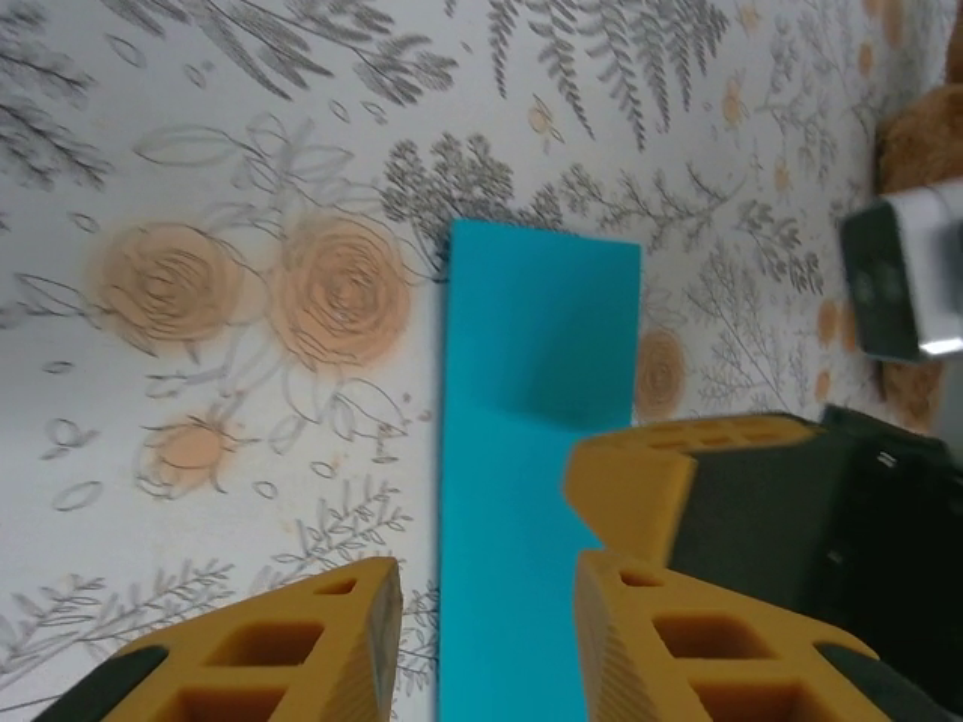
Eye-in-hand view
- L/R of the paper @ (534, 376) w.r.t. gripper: Right.
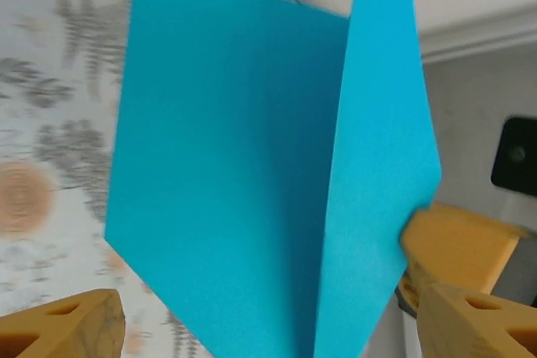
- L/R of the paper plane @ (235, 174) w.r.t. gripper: Left.
